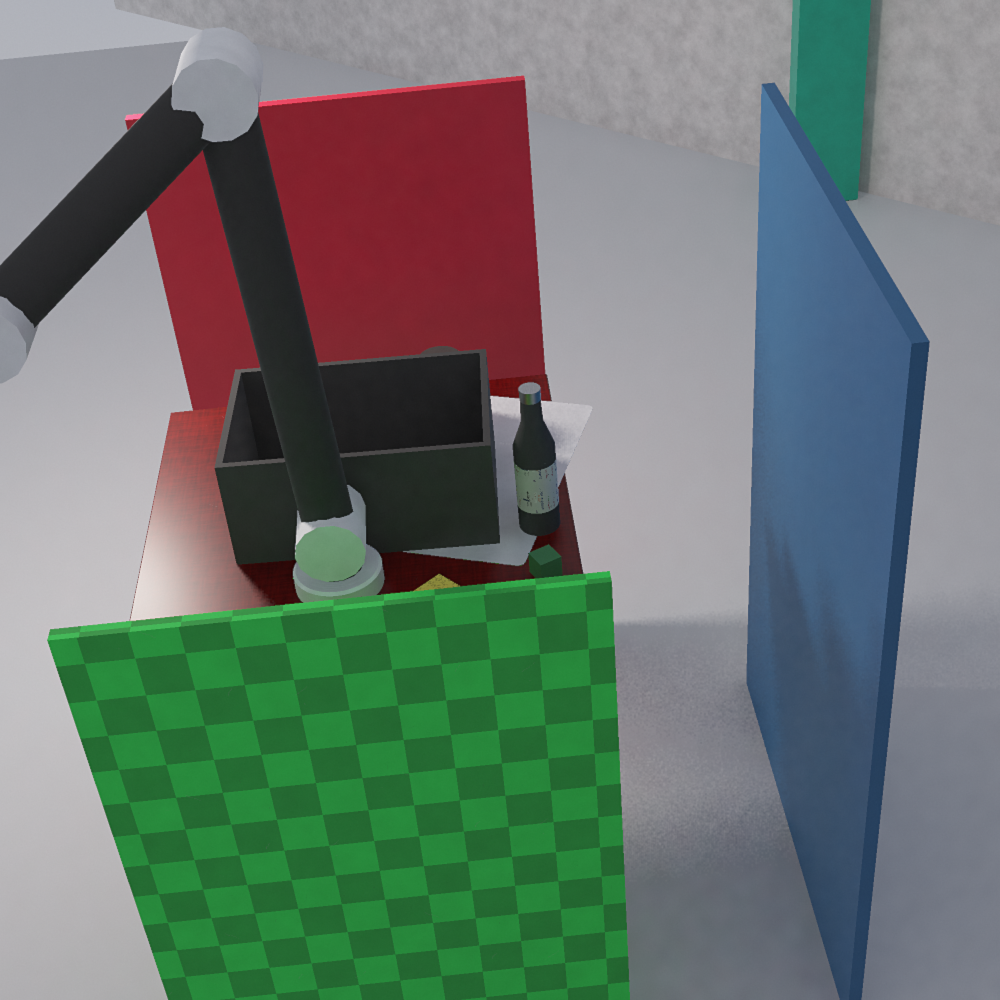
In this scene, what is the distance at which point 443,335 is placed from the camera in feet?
8.951

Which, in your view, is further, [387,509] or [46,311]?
[387,509]

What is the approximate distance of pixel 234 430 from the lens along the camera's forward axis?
2.189 metres

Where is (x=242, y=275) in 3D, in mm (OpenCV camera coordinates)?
(-306, -267, 1801)

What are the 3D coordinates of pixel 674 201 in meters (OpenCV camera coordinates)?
(0.550, -0.941, 4.771)

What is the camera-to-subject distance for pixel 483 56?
17.991ft

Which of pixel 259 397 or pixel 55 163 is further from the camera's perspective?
pixel 55 163

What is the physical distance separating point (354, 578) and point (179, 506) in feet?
1.255

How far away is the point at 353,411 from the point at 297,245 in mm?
431

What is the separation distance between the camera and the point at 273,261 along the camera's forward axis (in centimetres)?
178.8

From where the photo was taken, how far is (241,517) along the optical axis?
2126mm

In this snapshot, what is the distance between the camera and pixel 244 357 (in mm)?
2726

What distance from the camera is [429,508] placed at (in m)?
2.127

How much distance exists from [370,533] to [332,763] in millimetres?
387

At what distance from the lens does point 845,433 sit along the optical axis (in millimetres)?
1980

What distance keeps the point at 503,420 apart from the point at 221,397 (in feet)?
2.045

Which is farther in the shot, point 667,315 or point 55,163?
point 55,163

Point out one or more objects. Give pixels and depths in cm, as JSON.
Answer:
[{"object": "bottle", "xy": [535, 467], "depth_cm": 210.4}]
